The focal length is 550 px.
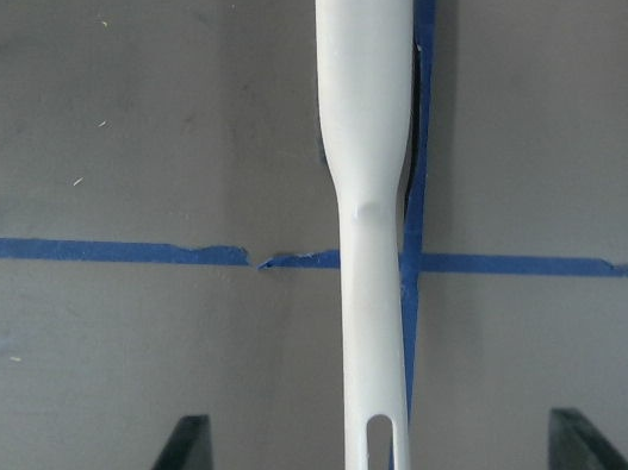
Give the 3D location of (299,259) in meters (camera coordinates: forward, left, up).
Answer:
(0.281, 0.007, -0.013)

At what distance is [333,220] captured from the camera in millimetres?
278

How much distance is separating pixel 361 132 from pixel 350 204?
0.028 m

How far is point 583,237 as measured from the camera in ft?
0.932

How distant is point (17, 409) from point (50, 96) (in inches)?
6.23

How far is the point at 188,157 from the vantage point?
0.891 feet

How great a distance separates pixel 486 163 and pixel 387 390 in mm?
134

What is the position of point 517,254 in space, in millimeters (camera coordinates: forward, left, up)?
(284, -106, -10)

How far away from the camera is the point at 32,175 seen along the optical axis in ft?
0.888

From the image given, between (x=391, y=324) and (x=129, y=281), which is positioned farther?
(x=129, y=281)

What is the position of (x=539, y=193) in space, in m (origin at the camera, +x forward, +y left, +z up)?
(0.280, -0.116, 0.021)

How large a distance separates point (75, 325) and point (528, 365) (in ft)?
0.772

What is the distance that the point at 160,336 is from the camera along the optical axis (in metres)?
0.284

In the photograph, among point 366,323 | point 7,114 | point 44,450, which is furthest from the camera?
point 44,450

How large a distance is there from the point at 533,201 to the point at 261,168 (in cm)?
14.0

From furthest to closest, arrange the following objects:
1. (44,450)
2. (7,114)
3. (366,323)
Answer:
(44,450) > (7,114) > (366,323)

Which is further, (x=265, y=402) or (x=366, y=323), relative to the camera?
(x=265, y=402)

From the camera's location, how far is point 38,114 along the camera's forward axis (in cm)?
26.6

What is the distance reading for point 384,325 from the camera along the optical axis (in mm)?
205

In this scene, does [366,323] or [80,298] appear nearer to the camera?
[366,323]

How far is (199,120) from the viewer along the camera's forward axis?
0.269 meters

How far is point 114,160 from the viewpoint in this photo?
0.888ft

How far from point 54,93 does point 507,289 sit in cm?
24.5
